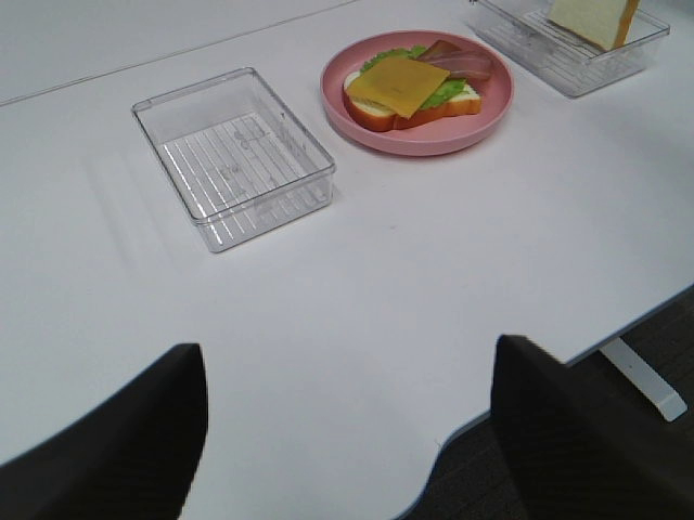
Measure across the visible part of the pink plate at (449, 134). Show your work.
Physical size ≈ 20.5 cm
Opposite edges: (322, 93), (512, 93)
Apparent size = 512 - 322 = 190 px
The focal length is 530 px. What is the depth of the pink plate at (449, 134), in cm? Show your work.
Distance from the camera = focal length · physical size / apparent size = 530 · 20.5 / 190 = 57.2 cm
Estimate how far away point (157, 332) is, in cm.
41.8
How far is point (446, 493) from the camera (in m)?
1.025
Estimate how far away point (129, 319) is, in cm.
42.7
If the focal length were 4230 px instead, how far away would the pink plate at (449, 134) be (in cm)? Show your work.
Distance from the camera = focal length · physical size / apparent size = 4230 · 20.5 / 190 = 456.4 cm
